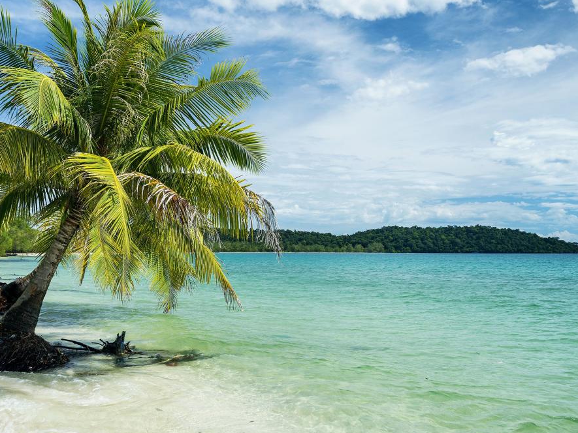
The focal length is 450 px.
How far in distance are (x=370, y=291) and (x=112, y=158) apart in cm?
2503

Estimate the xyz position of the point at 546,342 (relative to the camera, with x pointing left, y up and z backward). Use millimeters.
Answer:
(-7247, -3563, -13917)

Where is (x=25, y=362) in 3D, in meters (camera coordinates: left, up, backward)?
(4.63, -2.57, -7.69)

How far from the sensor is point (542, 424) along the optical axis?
7054 millimetres

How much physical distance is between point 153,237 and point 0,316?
7.46m

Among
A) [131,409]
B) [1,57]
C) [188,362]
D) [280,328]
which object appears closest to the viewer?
[131,409]

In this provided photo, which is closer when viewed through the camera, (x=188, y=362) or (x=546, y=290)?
(x=188, y=362)

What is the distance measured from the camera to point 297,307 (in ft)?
70.9

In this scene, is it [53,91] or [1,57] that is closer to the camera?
[53,91]

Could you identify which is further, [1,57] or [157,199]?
[1,57]

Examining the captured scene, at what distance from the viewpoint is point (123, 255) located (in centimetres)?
742

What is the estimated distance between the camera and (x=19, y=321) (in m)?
7.99

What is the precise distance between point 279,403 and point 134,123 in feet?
18.3

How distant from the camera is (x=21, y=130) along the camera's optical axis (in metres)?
6.65

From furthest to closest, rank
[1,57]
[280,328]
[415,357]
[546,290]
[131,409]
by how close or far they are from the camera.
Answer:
[546,290] > [280,328] > [415,357] > [1,57] > [131,409]

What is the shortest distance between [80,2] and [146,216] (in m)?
4.34

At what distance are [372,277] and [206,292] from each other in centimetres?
2284

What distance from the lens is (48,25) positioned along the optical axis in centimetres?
800

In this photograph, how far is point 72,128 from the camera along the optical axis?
7.39 meters

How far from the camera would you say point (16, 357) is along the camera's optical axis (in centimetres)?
758

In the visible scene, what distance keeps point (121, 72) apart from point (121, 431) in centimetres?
563

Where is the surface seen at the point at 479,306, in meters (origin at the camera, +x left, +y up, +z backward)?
(-9.13, -4.35, -23.37)

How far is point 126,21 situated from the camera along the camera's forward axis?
838 cm
